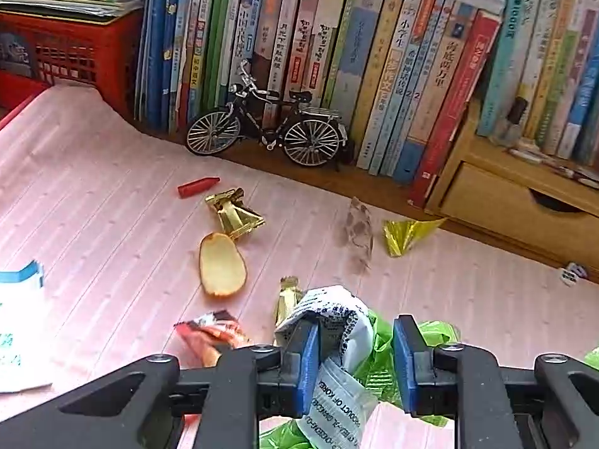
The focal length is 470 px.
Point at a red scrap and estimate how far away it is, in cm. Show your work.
Pixel: (198, 187)
Opposite edges: (177, 193), (220, 180)
Span in pixels = √((220 − 177)² + (193 − 180)²) = 45 px
True span ≈ 4.7 cm
Depth = focal length × true span / span in pixels = 470 × 4.7 / 45 = 49.1 cm
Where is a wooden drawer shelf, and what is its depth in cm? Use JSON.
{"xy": [546, 214], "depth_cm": 49.6}
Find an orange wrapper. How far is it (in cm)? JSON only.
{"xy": [212, 330], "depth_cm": 33.9}
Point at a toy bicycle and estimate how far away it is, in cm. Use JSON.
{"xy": [269, 129], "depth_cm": 51.6}
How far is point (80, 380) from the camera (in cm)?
30.2
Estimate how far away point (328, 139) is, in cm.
52.3
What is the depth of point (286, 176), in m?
0.521
